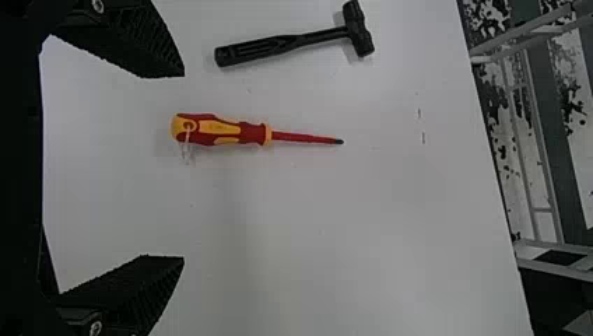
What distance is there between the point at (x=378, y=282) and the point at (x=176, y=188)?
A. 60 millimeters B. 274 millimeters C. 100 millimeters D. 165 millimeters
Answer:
B. 274 millimeters
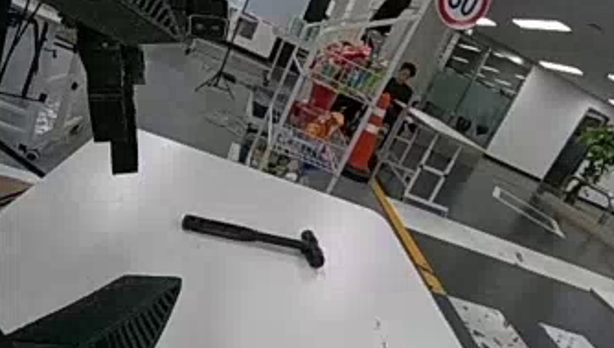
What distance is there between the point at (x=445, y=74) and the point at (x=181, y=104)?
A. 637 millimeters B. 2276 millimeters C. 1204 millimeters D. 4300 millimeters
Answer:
D. 4300 millimeters
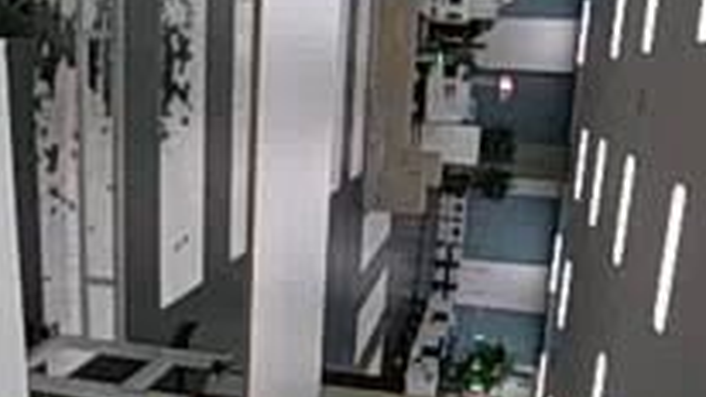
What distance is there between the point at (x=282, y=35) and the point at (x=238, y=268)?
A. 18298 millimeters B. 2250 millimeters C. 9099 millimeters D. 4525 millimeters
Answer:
B. 2250 millimeters
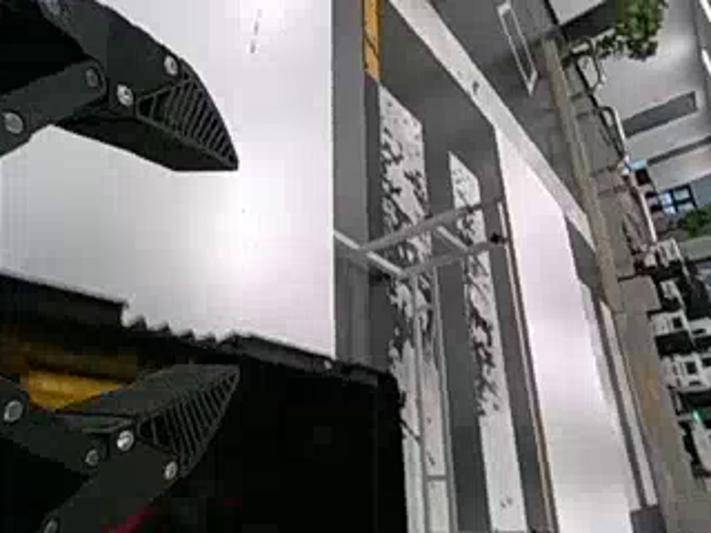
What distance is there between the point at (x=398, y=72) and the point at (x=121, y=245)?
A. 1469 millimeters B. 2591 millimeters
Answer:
B. 2591 millimeters
